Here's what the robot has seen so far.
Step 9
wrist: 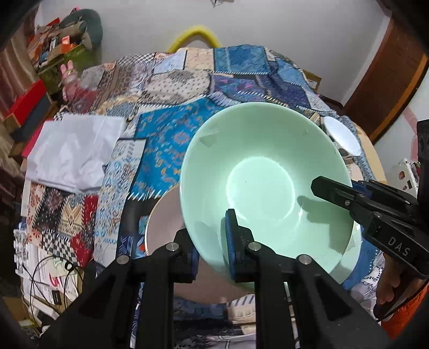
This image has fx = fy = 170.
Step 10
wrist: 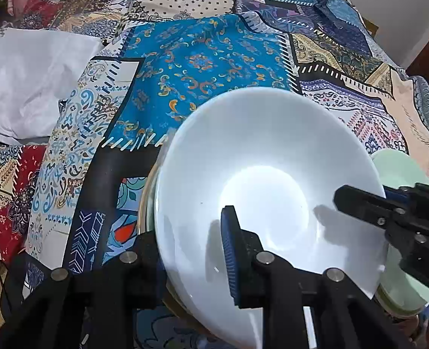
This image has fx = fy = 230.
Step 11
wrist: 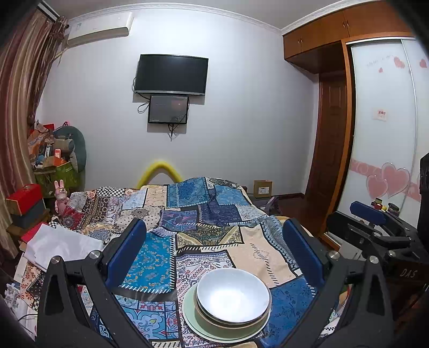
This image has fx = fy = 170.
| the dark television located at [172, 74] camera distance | 55.6 in |
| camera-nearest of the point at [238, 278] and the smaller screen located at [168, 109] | the point at [238, 278] |
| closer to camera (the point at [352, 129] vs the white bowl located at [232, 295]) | the white bowl located at [232, 295] |
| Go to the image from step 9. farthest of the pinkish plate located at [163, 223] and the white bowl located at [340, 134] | the white bowl |
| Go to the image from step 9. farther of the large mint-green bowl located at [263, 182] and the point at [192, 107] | the point at [192, 107] |
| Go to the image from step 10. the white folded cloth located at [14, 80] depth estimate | 12.9 in |
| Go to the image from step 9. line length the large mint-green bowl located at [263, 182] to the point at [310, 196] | 2.0 in |
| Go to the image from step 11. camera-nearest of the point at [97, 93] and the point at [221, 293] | the point at [221, 293] |
